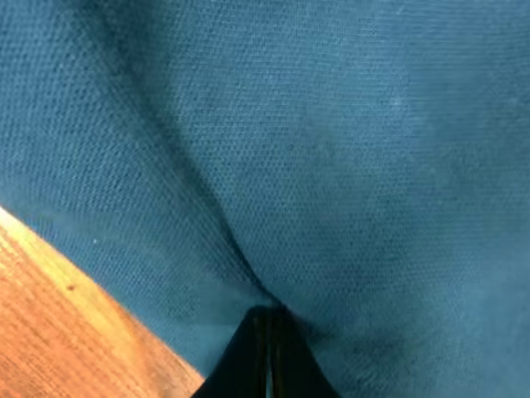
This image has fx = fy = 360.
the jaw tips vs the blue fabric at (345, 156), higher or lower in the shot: lower
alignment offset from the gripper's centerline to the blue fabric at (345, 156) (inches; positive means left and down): -0.8, -1.6
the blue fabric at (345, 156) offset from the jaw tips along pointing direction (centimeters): 1.7
